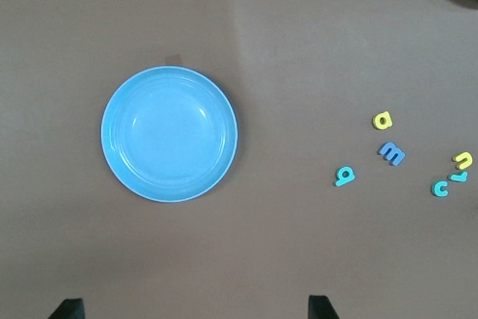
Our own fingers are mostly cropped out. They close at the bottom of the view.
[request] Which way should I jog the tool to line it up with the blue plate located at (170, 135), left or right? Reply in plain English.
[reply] Relative to my fingers, the blue plate located at (170, 135) is on my left.
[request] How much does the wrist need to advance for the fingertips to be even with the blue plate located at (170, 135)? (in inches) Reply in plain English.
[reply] Depth-wise, along the approach, the blue plate located at (170, 135) lies in front of the fingers by 16.2 inches.
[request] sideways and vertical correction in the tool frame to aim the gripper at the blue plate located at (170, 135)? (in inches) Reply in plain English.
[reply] In the gripper frame, pointing the fingers straight at the blue plate located at (170, 135) calls for a shift of 2.7 inches to the left and 2.6 inches up.
